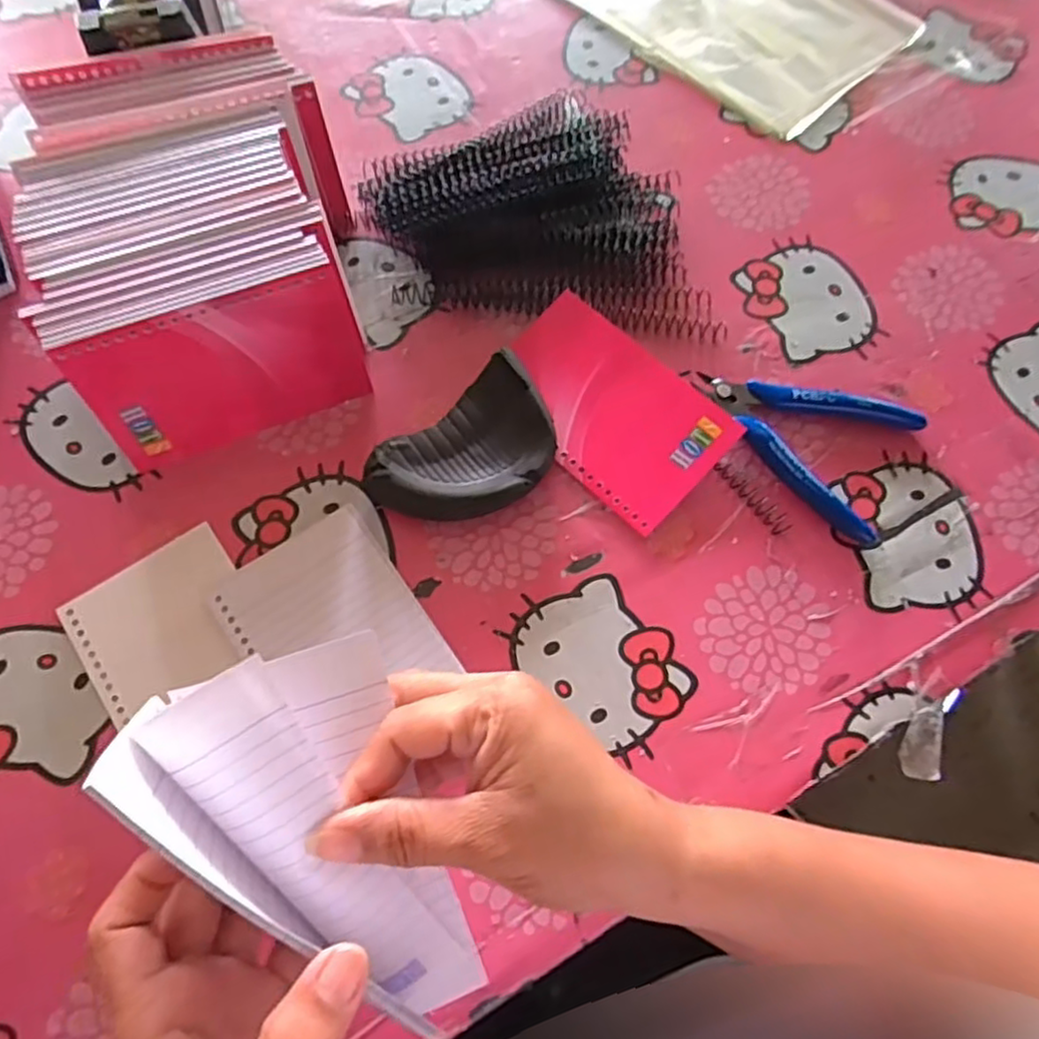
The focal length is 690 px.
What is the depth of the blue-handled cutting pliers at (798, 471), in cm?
37.7
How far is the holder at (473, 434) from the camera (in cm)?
35.7
